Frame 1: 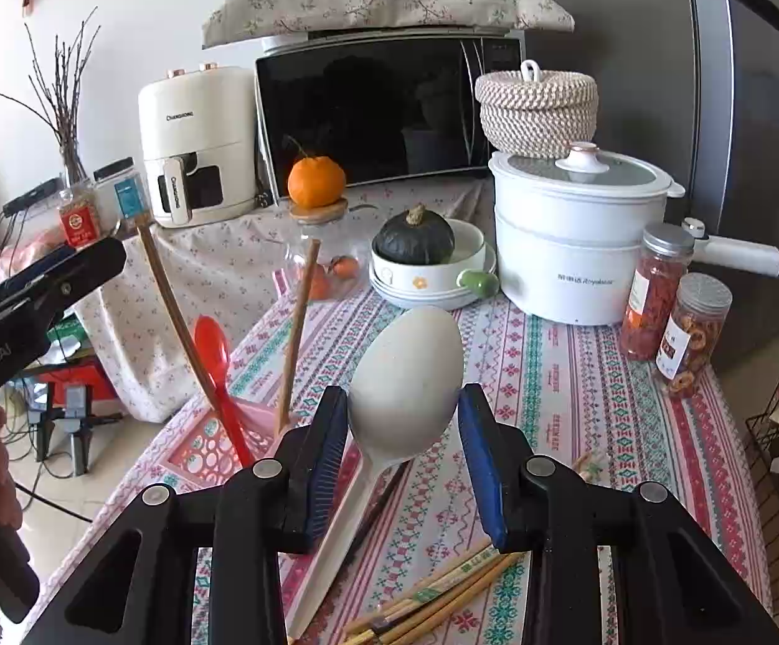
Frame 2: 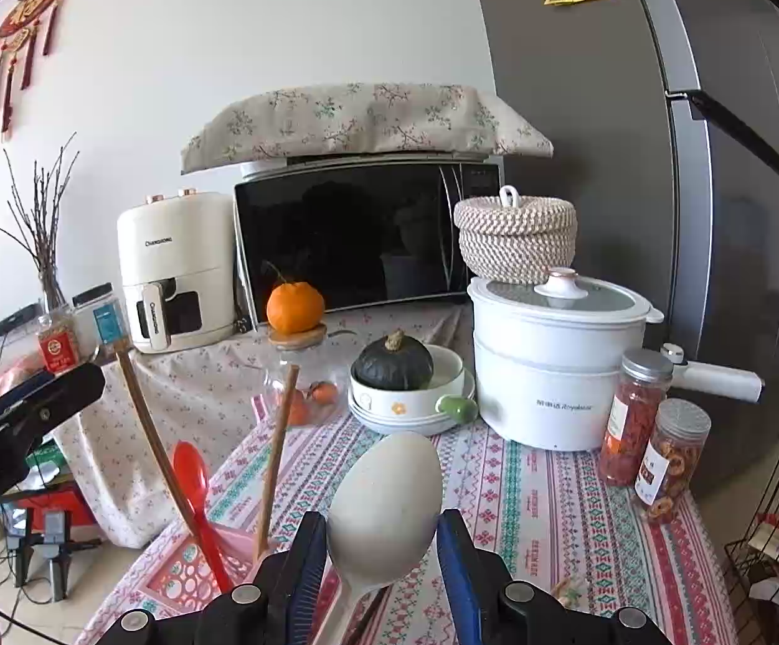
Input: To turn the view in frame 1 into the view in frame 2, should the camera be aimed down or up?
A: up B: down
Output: A
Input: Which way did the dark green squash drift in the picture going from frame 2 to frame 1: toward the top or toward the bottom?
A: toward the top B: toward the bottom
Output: A
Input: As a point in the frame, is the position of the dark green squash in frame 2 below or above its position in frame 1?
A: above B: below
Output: B
